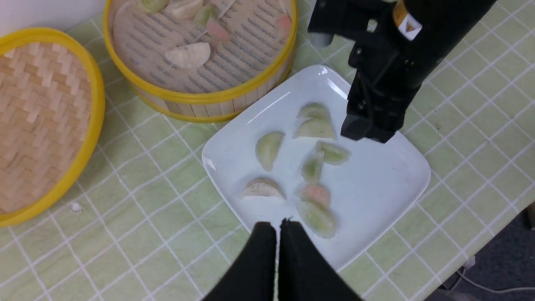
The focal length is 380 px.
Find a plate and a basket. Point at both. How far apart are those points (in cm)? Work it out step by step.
Plate: pixel (378, 183), depth ≈ 49.5 cm
Basket: pixel (51, 77), depth ≈ 49.3 cm
Difference across the image ≈ 44.7 cm
Depth difference = 49.5 − 49.3 = 0.2 cm
Distance = √(difference across the image² + depth difference²) = √(44.7² + 0.2²) = 44.7 cm
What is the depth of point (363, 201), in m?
0.487
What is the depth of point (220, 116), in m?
0.504
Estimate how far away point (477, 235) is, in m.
0.481
